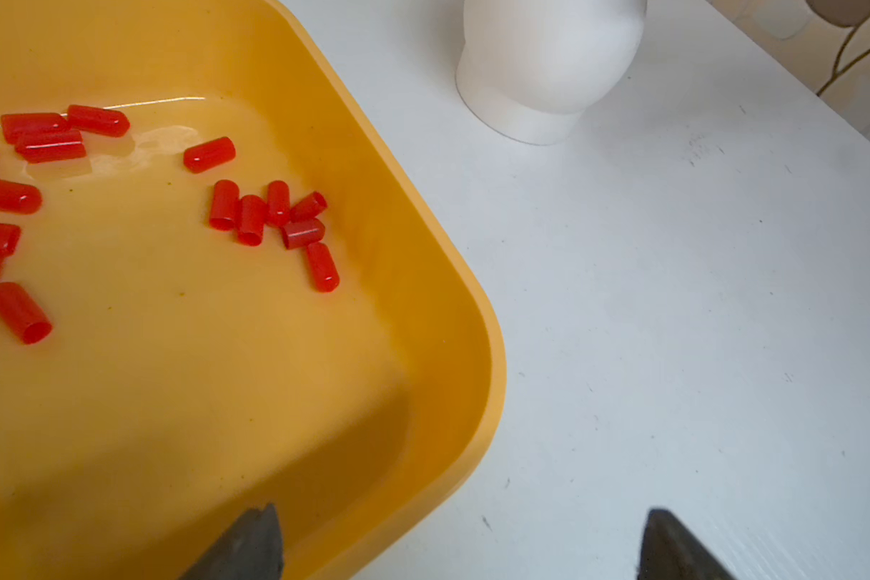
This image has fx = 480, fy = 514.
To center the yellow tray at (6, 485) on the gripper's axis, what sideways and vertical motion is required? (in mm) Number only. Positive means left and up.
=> [144, -39]
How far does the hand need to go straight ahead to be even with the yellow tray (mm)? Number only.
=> 43
